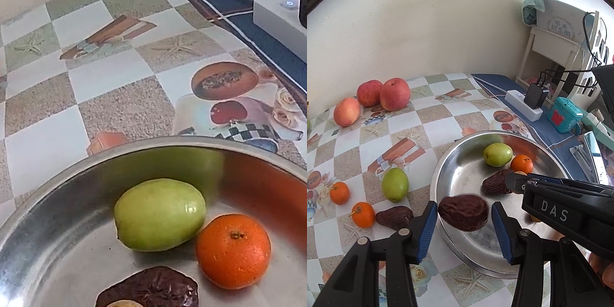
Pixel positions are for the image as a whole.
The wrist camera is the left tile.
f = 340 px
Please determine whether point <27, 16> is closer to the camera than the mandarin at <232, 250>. No.
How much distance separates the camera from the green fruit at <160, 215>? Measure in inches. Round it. 7 inches.
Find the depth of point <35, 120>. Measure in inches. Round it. 10 inches.
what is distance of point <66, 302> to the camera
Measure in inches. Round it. 7 inches.
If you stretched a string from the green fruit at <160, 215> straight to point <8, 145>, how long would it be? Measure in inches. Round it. 6 inches.
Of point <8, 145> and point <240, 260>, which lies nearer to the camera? Point <240, 260>.
